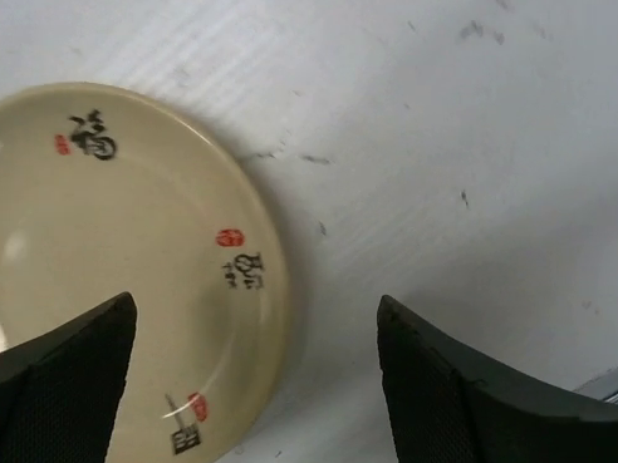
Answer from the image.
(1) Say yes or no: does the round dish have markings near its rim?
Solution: Yes
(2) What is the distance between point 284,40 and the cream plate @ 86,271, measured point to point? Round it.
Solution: 11 cm
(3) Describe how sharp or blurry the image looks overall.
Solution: Slightly soft and blurry
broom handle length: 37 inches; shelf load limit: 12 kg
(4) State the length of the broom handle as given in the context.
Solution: 37 inches
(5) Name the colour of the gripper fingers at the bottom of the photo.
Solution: Black
